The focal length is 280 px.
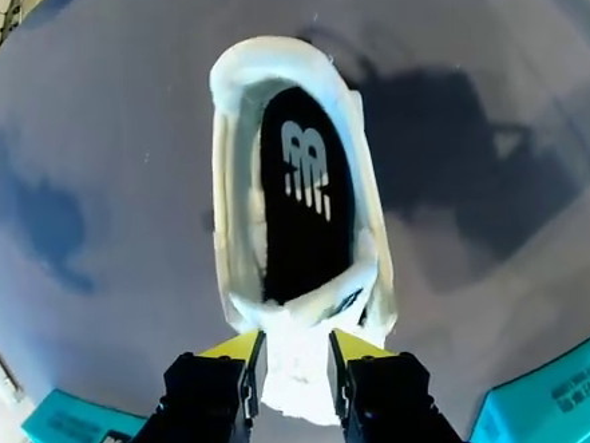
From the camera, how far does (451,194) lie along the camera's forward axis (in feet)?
0.66

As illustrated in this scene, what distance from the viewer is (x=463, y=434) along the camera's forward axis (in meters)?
0.27

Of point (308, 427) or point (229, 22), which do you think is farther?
point (308, 427)

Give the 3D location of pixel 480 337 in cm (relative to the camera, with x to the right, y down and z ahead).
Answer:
(19.2, 12.1, 22.9)

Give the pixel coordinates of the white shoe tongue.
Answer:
(296, 380)

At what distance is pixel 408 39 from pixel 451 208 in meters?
0.14

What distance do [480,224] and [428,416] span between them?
19.6cm

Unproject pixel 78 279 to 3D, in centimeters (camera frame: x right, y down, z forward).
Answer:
(-25.7, 6.8, 25.8)

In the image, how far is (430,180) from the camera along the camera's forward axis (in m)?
0.20

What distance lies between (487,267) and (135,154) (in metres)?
0.33

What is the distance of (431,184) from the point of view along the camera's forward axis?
7.90 inches

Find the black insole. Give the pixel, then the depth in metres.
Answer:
[303,196], 0.173 metres

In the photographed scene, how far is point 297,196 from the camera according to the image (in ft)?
0.57

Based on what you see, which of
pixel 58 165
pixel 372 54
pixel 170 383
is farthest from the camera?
pixel 58 165

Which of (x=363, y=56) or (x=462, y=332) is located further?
(x=462, y=332)

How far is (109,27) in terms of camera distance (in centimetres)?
18.8

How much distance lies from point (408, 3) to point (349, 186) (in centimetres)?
17.0

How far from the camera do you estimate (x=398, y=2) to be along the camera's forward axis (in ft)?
0.55

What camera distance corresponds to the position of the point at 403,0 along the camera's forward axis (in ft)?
0.54
